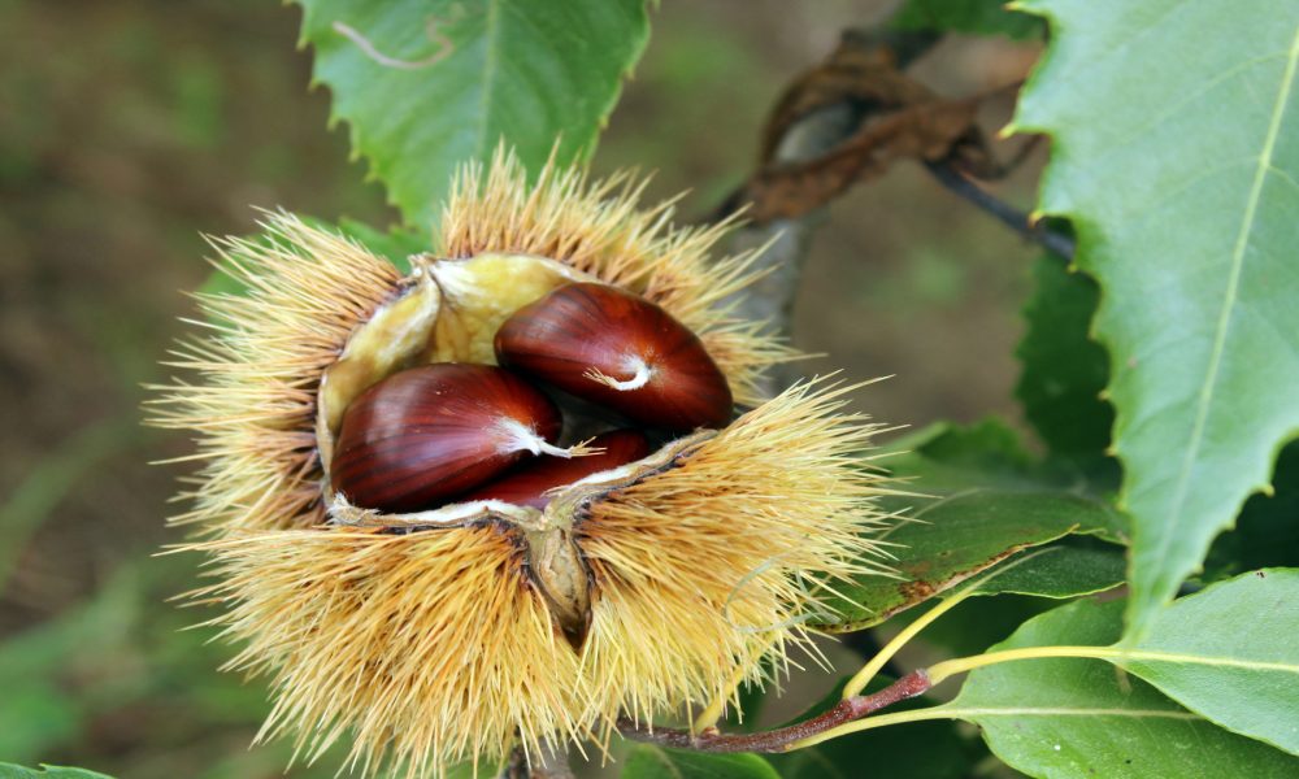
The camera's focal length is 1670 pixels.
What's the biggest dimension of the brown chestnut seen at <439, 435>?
0.027 m
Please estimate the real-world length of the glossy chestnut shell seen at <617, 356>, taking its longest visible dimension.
0.029 m
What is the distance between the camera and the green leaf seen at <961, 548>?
0.203 m
